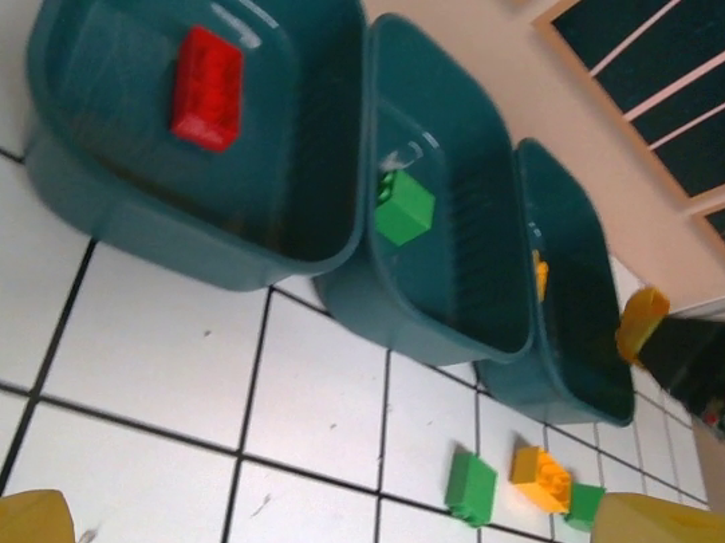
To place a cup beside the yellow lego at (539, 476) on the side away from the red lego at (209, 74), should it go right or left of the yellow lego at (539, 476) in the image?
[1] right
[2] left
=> [1]
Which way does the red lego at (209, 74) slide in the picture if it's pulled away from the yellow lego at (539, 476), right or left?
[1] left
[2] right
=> [1]
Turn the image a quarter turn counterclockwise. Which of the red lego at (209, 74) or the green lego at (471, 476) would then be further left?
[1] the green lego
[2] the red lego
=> [2]
